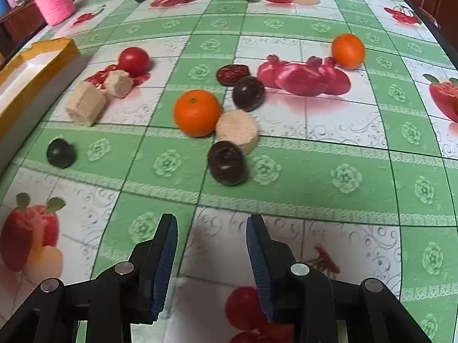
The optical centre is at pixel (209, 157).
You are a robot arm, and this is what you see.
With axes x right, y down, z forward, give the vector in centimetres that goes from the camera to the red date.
(2.0, -6.9, 20.5)
